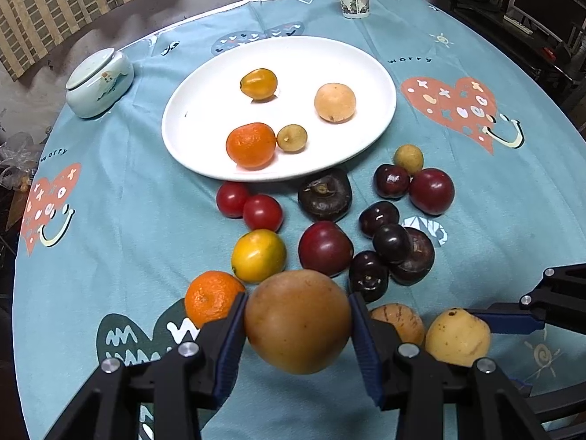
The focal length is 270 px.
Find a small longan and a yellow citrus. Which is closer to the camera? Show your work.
Small longan: at (291, 138), depth: about 22.6 cm
Yellow citrus: at (259, 255), depth: about 18.1 cm
Depths: 18.1 < 22.6
Closer to the camera: yellow citrus
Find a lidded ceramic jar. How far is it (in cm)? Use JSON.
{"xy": [99, 81], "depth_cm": 29.5}
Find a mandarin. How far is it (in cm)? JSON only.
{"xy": [250, 146], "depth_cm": 21.6}
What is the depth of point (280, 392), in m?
0.165
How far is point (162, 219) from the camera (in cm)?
23.5
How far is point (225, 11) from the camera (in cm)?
45.6
